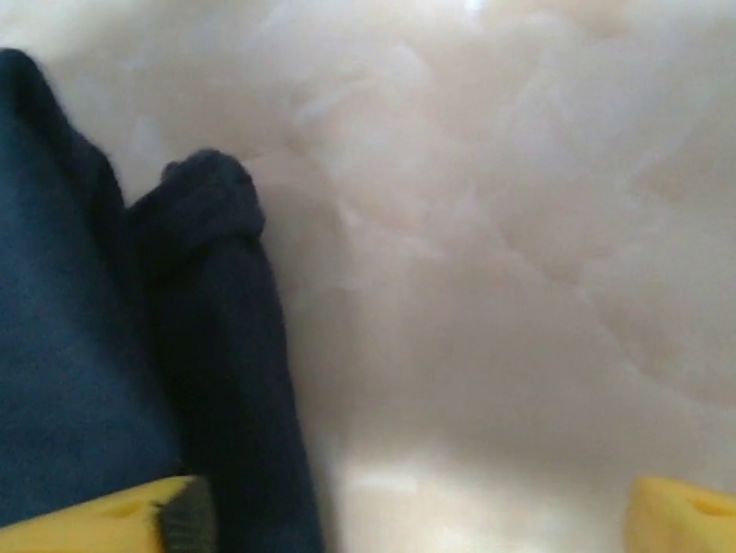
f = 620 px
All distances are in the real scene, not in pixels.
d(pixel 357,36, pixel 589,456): 10.1 cm
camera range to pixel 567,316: 11.4 cm
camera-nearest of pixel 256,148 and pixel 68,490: pixel 68,490
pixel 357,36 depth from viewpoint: 13.9 cm
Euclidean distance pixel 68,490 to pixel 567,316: 9.2 cm
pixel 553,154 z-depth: 11.9 cm
